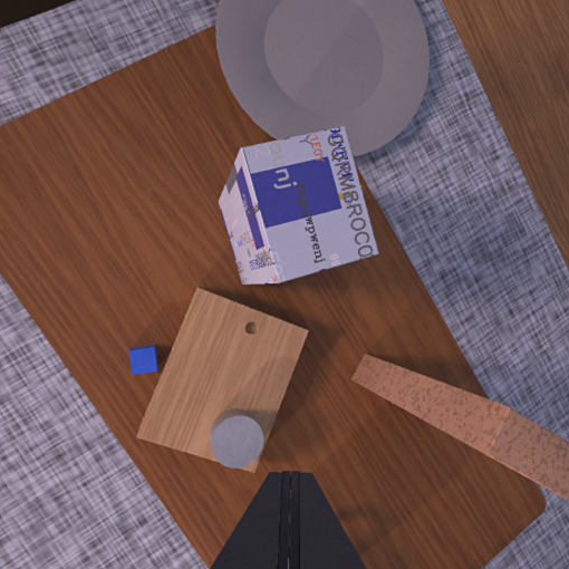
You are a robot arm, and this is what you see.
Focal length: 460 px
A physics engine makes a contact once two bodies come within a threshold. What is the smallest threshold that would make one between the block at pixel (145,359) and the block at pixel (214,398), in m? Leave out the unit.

0.005

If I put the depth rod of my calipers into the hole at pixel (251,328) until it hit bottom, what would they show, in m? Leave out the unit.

0.005

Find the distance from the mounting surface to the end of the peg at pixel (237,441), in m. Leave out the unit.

0.023

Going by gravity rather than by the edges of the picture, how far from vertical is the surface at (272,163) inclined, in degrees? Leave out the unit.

90

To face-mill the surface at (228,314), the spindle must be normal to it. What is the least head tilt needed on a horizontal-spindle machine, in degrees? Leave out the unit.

90

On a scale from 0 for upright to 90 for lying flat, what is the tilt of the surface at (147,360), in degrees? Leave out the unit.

90

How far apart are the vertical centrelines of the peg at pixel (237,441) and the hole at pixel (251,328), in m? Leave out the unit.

0.093

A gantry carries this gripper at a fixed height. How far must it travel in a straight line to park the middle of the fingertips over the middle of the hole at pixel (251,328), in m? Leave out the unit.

0.034

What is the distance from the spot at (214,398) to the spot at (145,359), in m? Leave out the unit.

0.068

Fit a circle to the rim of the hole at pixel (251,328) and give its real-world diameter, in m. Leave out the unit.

0.011

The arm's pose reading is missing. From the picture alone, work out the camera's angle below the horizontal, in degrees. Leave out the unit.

78

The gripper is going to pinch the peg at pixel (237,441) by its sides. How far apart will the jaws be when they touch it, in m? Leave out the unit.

0.043

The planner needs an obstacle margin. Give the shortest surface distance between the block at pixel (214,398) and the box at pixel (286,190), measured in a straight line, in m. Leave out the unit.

0.018

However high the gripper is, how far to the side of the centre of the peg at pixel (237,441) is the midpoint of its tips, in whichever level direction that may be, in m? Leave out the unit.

0.078

